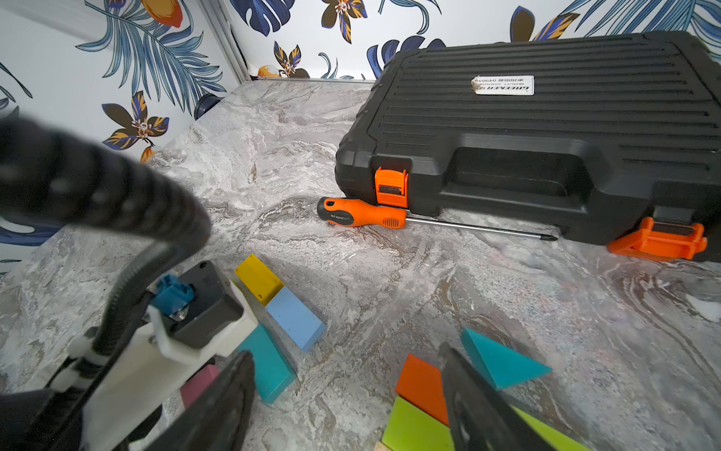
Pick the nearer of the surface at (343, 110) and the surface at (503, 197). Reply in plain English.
Looking at the surface at (343, 110) and the surface at (503, 197), the camera sits closer to the surface at (503, 197).
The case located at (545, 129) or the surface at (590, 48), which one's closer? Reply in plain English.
In this photo, of the surface at (590, 48) and the case located at (545, 129), the one closer to the camera is the case located at (545, 129).
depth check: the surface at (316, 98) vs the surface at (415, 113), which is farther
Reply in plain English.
Measured from the camera, the farther of the surface at (316, 98) and the surface at (415, 113) is the surface at (316, 98).
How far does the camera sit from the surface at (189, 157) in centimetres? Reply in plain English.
The surface at (189, 157) appears at a camera distance of 50.3 centimetres.
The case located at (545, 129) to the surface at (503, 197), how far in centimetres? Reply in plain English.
The estimated distance from the surface at (503, 197) to the case located at (545, 129) is 7.5 centimetres.
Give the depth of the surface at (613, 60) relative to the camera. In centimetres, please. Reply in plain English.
Seen from the camera, the surface at (613, 60) lies at a depth of 28.8 centimetres.
